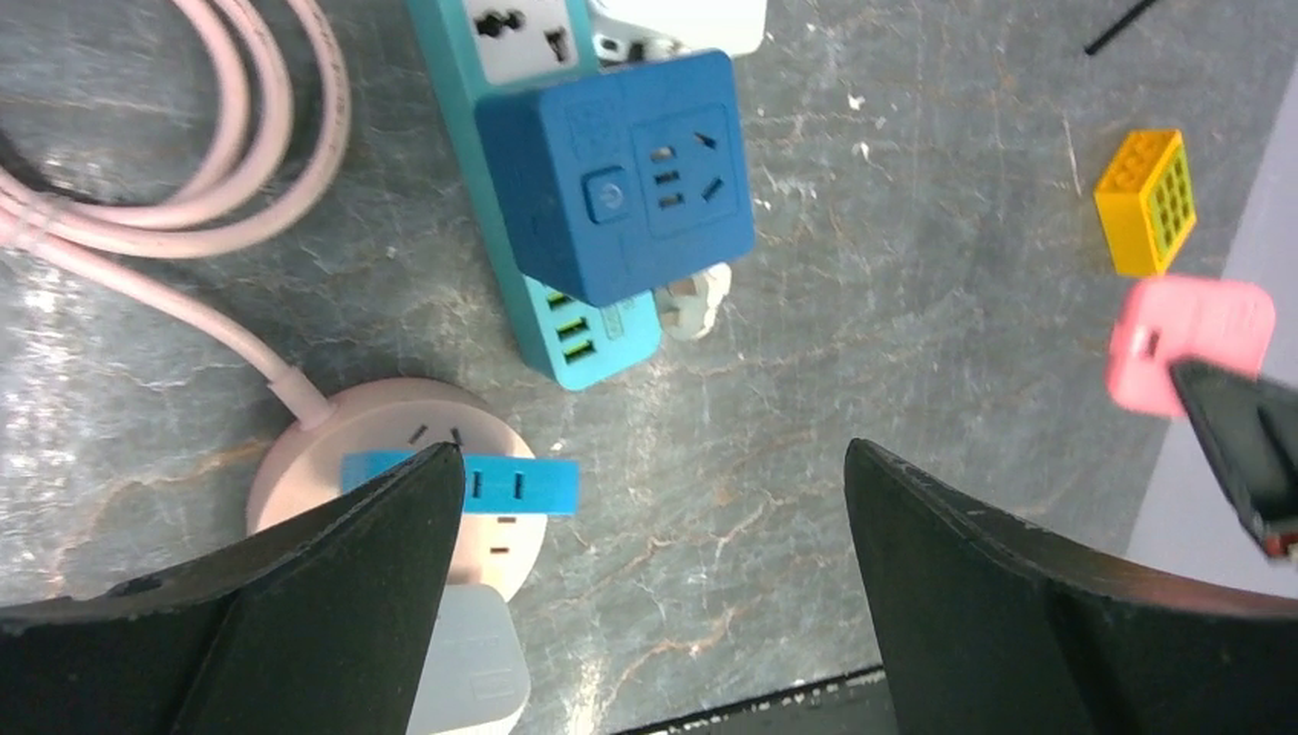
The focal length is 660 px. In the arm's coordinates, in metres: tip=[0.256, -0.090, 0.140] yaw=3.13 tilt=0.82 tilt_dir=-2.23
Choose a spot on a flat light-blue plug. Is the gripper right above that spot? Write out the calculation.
Flat light-blue plug: at (499, 486)
Where the gripper would land: (467, 346)
Error right in the image ≈ -0.019 m (measured parallel to the ground, though from here the point appears right of the landing spot)
Error up in the image ≈ -0.023 m
Image right, in the arm's axes = (cos(yaw), sin(yaw)) = (cos(3.13), sin(3.13)) = (-1.000, 0.012)
Image up, in the arm's axes = (-sin(yaw), cos(yaw)) = (-0.012, -1.000)
Move = error right · image right + error up · image up = -0.019 · (-1.000, 0.012) + (-0.023) · (-0.012, -1.000) = (0.019, 0.023) m
Target = tip + move = (0.256, -0.090) + (0.019, 0.023) = (0.275, -0.067) m
Distance to move = √(0.019² + 0.023²) = 0.030 m
Lined up (within 0.02 m)? 0.030 ≥ 0.02, so no
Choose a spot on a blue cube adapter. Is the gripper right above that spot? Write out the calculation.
Blue cube adapter: at (628, 172)
Where the gripper would land: (467, 346)
Error right in the image ≈ 0.018 m
Error up in the image ≈ 0.062 m
Image right, in the arm's axes = (cos(yaw), sin(yaw)) = (cos(3.13), sin(3.13)) = (-1.000, 0.012)
Image up, in the arm's axes = (-sin(yaw), cos(yaw)) = (-0.012, -1.000)
Move = error right · image right + error up · image up = 0.018 · (-1.000, 0.012) + 0.062 · (-0.012, -1.000) = (-0.019, -0.062) m
Target = tip + move = (0.256, -0.090) + (-0.019, -0.062) = (0.237, -0.152) m
Distance to move = √((-0.019)² + (-0.062)²) = 0.065 m
Lined up (within 0.02 m)? 0.065 ≥ 0.02, so no
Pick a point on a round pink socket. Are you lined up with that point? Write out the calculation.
Round pink socket: at (374, 418)
Where the gripper would land: (467, 346)
Error right in the image ≈ -0.041 m
Error up in the image ≈ -0.014 m
Image right, in the arm's axes = (cos(yaw), sin(yaw)) = (cos(3.13), sin(3.13)) = (-1.000, 0.012)
Image up, in the arm's axes = (-sin(yaw), cos(yaw)) = (-0.012, -1.000)
Move = error right · image right + error up · image up = -0.041 · (-1.000, 0.012) + (-0.014) · (-0.012, -1.000) = (0.041, 0.014) m
Target = tip + move = (0.256, -0.090) + (0.041, 0.014) = (0.297, -0.076) m
Distance to move = √(0.041² + 0.014²) = 0.043 m
Lined up (within 0.02 m)? 0.043 ≥ 0.02, so no
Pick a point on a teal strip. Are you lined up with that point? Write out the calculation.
Teal strip: at (590, 342)
Where the gripper would land: (467, 346)
Error right in the image ≈ 0.039 m
Error up in the image ≈ 0.001 m
Image right, in the arm's axes = (cos(yaw), sin(yaw)) = (cos(3.13), sin(3.13)) = (-1.000, 0.012)
Image up, in the arm's axes = (-sin(yaw), cos(yaw)) = (-0.012, -1.000)
Move = error right · image right + error up · image up = 0.039 · (-1.000, 0.012) + 0.001 · (-0.012, -1.000) = (-0.039, -0.001) m
Target = tip + move = (0.256, -0.090) + (-0.039, -0.001) = (0.217, -0.091) m
Distance to move = √((-0.039)² + (-0.001)²) = 0.039 m
Lined up (within 0.02 m)? 0.039 ≥ 0.02, so no
